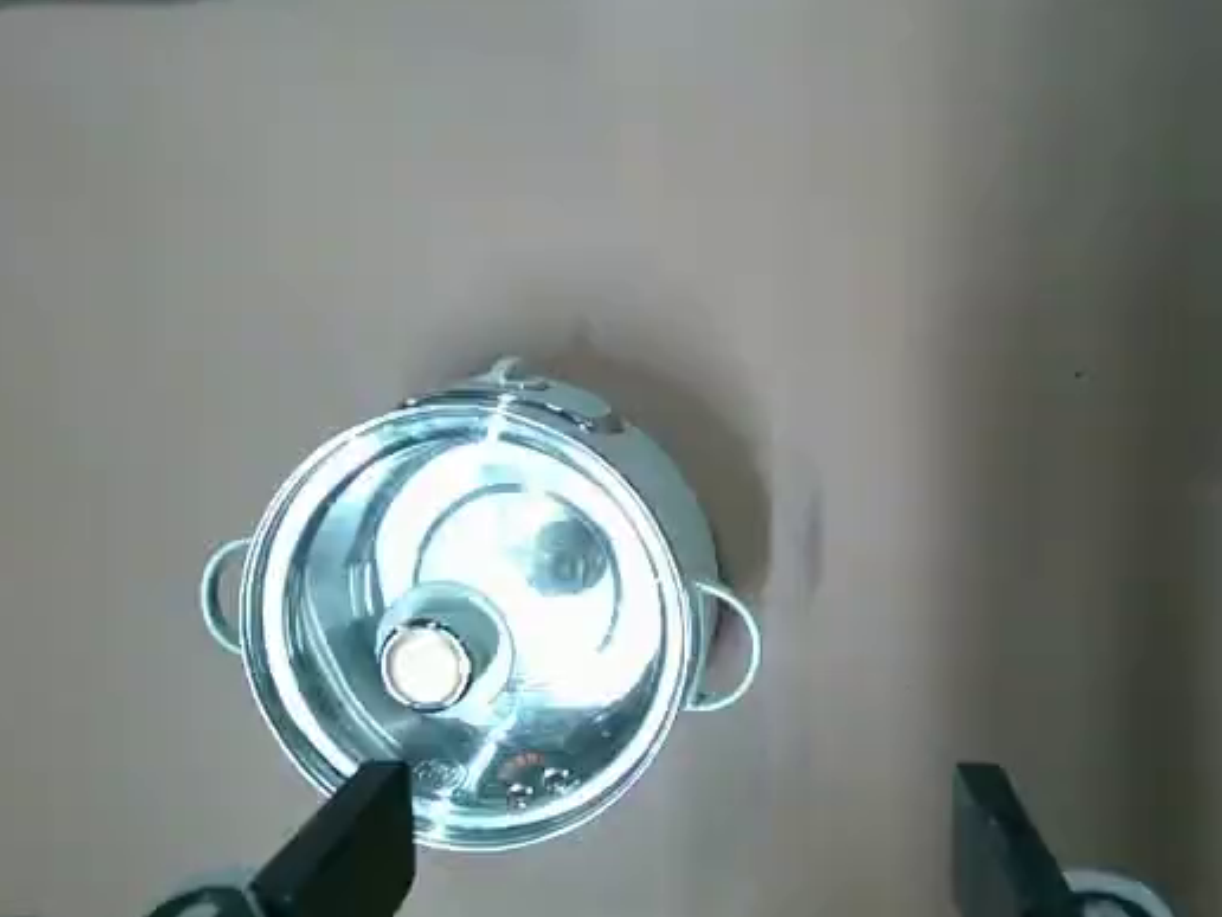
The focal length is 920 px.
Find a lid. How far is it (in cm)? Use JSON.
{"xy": [467, 600], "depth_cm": 46.1}
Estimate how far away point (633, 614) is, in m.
0.573
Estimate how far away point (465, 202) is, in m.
0.600
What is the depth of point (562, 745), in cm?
53.9
